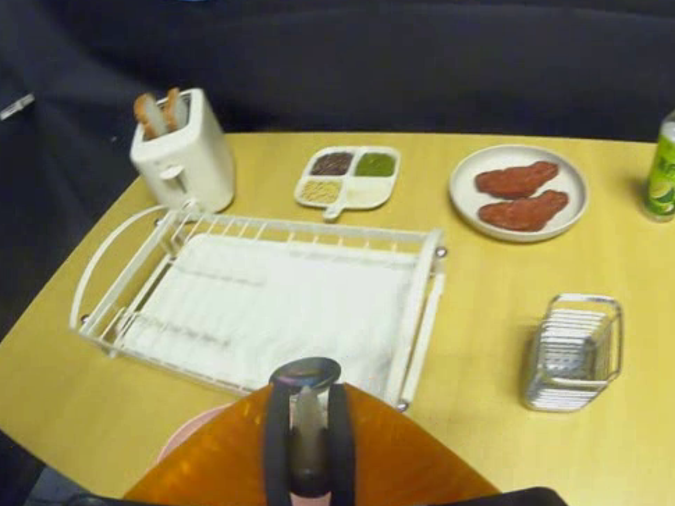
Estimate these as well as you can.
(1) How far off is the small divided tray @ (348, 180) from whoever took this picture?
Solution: 72.3 cm
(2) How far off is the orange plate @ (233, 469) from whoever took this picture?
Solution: 9.4 cm
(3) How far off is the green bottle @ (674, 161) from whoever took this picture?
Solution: 46.7 cm
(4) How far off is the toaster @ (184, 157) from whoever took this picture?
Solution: 61.6 cm
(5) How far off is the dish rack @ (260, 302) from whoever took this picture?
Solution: 56.6 cm
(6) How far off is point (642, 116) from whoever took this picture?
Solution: 71.3 cm
